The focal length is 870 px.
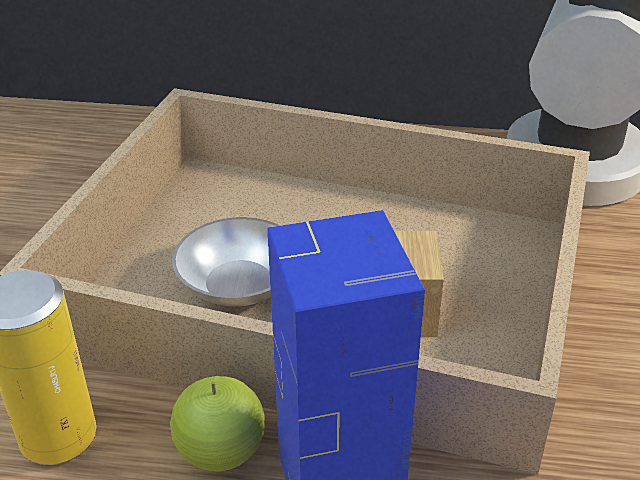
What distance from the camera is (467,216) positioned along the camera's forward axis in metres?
0.81

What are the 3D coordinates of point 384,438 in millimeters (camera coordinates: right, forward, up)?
(37, 496, -114)

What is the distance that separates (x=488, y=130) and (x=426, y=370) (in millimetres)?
446

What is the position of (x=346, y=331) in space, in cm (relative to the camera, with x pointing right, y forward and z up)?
(1.3, 43.6, -4.6)

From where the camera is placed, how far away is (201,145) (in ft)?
2.87

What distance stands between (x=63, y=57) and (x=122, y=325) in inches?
28.57

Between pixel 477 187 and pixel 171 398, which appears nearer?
pixel 171 398

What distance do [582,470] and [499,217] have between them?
0.932ft

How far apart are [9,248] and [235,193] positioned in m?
0.21

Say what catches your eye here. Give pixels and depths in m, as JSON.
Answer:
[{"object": "bowl", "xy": [226, 261], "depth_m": 0.749}]

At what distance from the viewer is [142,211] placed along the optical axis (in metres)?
0.81

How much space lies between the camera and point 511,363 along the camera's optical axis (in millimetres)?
657

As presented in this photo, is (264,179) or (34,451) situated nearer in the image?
(34,451)

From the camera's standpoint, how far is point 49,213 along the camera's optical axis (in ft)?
2.69

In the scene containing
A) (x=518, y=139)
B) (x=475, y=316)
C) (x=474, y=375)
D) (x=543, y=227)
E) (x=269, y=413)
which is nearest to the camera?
(x=474, y=375)

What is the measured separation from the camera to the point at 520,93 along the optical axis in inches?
46.00

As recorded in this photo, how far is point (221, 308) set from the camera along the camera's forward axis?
708 millimetres

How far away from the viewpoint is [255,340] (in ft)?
1.93
